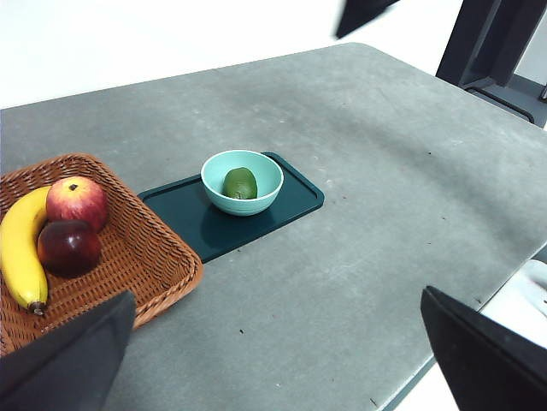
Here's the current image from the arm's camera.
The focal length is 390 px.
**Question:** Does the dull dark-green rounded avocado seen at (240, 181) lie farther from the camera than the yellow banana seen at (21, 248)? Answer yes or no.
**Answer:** Yes.

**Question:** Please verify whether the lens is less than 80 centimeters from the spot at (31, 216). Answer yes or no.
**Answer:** Yes.

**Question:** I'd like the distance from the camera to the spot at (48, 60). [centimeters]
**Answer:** 70.9 centimeters.

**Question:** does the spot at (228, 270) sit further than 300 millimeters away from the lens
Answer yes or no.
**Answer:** Yes.

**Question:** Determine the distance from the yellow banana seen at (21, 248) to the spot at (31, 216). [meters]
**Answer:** 0.052 meters.

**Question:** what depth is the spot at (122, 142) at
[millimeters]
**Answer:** 680 millimeters.

